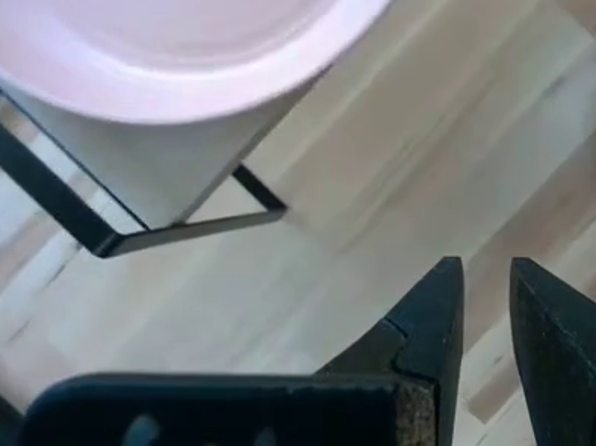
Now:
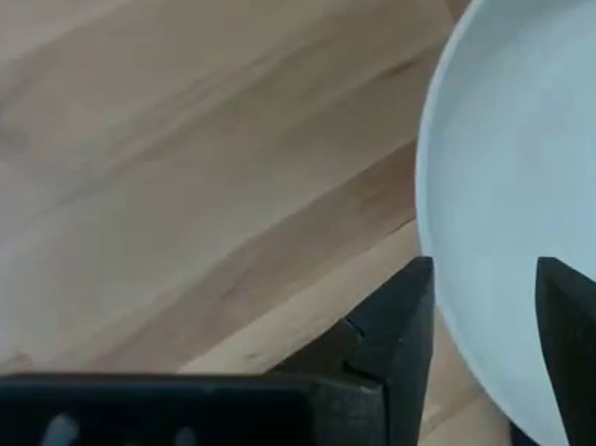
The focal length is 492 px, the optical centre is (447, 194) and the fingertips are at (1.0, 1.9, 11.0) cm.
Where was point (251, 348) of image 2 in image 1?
[496, 353]
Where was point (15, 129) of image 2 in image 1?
[301, 210]
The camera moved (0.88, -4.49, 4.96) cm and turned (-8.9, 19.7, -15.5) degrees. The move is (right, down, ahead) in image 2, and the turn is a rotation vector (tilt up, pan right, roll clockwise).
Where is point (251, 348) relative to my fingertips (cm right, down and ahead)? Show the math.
Match in image 1: (496, 353)
Lens distortion: small
Without the rotation = (496, 353) rotated by (8.9, -19.7, 15.5) degrees = (293, 261)
Shift in y = 261 - 348 = -87 px
Pixels from centre = 261 - 194 = 67 px
Depth = (focal length × move down - pixels from centre × move ahead) / shift = (492 × (-4.49) - 67 × 4.96) / (-87) = (-2209.08 - 332.32) / (-87) = -2541.4 / (-87) = 29.2 cm
Right of the camera = (x - centre x) × depth / focal length = (251 - 447) × 29.2 / 492 = -11.6 cm
Down from the camera = (y - centre y) × depth / focal length = (348 - 194) × 29.2 / 492 = 9.1 cm
From the fingertips = (right, down, depth) - fingertips = (-11.6, 9.1, 29.2) - (1.0, 1.9, 11.0) = (-12.6, 7.2, 18.2) cm
Between the fingers? no
